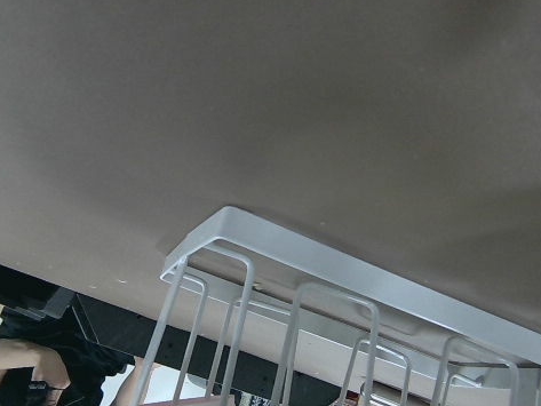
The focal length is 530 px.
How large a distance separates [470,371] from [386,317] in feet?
0.352

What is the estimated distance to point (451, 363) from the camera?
384 mm

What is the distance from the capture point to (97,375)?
1.689 meters

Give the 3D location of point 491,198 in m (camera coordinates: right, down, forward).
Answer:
(0.062, -0.001, 0.153)

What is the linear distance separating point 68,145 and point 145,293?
0.291 m

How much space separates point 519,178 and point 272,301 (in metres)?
0.222

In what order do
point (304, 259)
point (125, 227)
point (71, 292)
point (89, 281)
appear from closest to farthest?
point (304, 259) < point (125, 227) < point (89, 281) < point (71, 292)

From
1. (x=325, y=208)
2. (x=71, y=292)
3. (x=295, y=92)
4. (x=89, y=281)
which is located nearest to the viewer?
(x=295, y=92)

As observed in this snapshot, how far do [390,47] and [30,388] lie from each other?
66.54 inches

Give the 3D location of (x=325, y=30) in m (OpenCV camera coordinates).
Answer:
(0.011, -0.035, 0.110)

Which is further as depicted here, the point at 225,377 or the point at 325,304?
the point at 325,304

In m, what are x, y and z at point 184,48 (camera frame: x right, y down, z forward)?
(-0.021, -0.037, 0.129)

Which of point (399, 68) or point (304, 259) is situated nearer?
point (399, 68)

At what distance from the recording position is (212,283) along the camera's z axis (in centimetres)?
33.3

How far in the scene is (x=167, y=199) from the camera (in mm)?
230

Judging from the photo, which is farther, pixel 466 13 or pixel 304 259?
pixel 304 259

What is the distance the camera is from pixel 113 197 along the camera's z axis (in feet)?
0.815

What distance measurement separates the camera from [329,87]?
0.127 metres

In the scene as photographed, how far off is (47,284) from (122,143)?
0.495 m

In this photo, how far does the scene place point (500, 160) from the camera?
13.5 cm

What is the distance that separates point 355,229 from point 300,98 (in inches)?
3.13

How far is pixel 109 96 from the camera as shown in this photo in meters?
0.161

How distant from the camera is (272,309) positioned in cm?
31.7
